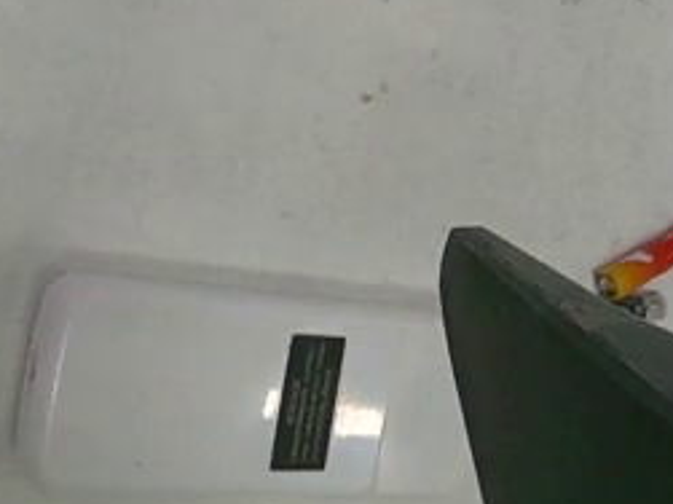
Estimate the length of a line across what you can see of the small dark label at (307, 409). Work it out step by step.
True size ≈ 3.6 cm
Edge pixels: (298, 471), (318, 335)
Size in pixels = √((318 - 298)² + (471 - 335)²) = 137 px
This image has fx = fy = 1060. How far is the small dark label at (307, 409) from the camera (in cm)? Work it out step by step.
Depth = focal length × true size / size in pixels = 1060 × 3.6 / 137 = 27.9 cm
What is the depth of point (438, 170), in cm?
31.0
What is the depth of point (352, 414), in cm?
28.3
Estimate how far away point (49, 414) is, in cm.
25.6
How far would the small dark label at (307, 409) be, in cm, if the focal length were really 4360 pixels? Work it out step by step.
Depth = focal length × true size / size in pixels = 4360 × 3.6 / 137 = 114.6 cm
